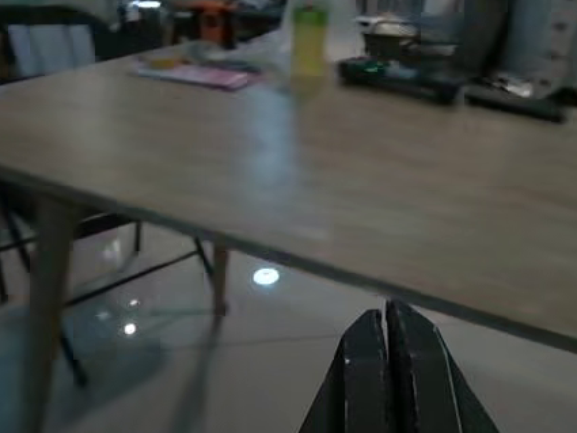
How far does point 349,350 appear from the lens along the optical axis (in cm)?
8.9

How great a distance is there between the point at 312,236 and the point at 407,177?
0.148 m

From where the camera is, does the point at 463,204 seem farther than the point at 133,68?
No

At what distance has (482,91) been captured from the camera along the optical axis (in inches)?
30.99

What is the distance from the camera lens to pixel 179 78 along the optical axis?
77.1 cm

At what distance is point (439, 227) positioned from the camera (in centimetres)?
42.6

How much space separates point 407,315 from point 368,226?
0.328 meters

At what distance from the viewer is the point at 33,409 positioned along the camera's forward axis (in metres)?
0.767

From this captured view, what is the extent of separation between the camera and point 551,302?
1.127 feet

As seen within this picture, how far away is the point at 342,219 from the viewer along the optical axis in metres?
0.430

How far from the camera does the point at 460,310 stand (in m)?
0.341

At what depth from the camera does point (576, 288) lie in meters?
0.359

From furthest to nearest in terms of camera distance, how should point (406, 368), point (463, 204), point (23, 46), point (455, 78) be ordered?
point (23, 46) → point (455, 78) → point (463, 204) → point (406, 368)

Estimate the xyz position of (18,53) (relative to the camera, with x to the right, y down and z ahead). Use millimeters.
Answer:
(-496, -299, 1098)

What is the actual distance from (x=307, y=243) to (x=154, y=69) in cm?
49.8

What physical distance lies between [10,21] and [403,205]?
0.943m

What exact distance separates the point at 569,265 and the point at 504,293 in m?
0.073

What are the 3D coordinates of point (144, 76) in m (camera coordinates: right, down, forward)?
(-0.191, -0.187, 0.782)

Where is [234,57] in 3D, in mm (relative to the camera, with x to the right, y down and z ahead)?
(-78, -234, 849)

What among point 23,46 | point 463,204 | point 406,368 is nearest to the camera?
point 406,368

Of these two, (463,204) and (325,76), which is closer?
(463,204)

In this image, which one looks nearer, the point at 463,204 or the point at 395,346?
the point at 395,346
